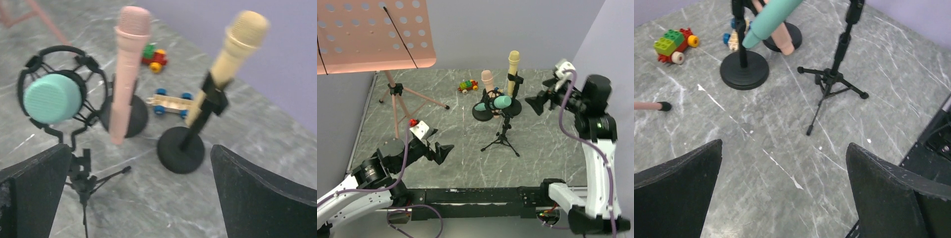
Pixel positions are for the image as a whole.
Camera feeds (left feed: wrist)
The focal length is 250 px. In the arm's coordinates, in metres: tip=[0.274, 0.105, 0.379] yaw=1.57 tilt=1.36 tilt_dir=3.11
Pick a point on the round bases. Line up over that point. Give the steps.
Round bases: pixel (177, 152)
Spot straight below the gripper: (124, 217)
Gap right in the image ≈ 0.110 m
Gap up in the image ≈ 0.134 m
Image right, in the arm's axes = (cos(yaw), sin(yaw)) = (cos(1.57), sin(1.57)) = (0.001, 1.000)
Image up, in the arm's axes = (-sin(yaw), cos(yaw)) = (-1.000, 0.001)
Move = gap right · image right + gap up · image up = 0.110 · (0.001, 1.000) + 0.134 · (-1.000, 0.001) = (-0.134, 0.110) m
Target = tip + move = (0.274, 0.105) + (-0.134, 0.110) = (0.140, 0.215) m
Length of the move = √((-0.134)² + 0.110²) = 0.173 m
Lined up before moving (within 0.02 m)? 0.173 ≥ 0.02, so no
